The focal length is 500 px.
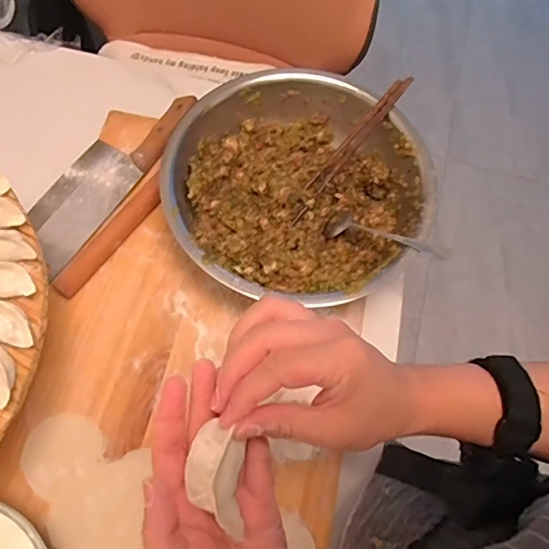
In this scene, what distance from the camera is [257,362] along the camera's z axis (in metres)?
0.284

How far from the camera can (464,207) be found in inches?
58.38

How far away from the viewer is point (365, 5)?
2.255 ft

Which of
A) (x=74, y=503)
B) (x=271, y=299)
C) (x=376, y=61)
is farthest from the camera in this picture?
(x=376, y=61)

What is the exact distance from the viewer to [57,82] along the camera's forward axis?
0.704 metres

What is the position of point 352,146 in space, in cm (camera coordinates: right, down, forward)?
(9.3, -15.4, 60.2)

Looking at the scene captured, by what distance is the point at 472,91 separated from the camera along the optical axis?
161.3 cm

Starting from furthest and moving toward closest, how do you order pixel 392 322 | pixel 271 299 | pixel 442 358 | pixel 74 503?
pixel 442 358 → pixel 392 322 → pixel 74 503 → pixel 271 299

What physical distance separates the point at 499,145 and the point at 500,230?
280 mm

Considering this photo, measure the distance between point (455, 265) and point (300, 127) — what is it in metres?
0.944

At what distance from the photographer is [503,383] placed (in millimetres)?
326

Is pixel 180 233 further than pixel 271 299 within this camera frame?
Yes

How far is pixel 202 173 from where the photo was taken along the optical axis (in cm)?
56.9

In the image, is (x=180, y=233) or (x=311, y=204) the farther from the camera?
(x=311, y=204)

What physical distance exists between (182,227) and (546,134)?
57.27 inches

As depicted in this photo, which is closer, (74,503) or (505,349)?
(74,503)

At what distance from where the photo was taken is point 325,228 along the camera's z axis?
0.585 m

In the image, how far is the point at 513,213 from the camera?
4.910ft

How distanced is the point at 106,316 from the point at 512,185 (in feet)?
4.462

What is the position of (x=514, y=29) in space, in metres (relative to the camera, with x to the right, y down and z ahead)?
(0.860, -0.880, 1.804)

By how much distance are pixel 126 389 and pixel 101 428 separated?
4.5 cm

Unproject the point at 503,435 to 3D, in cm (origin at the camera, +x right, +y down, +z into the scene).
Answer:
(14.4, 10.1, 32.6)

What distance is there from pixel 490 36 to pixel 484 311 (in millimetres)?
1017
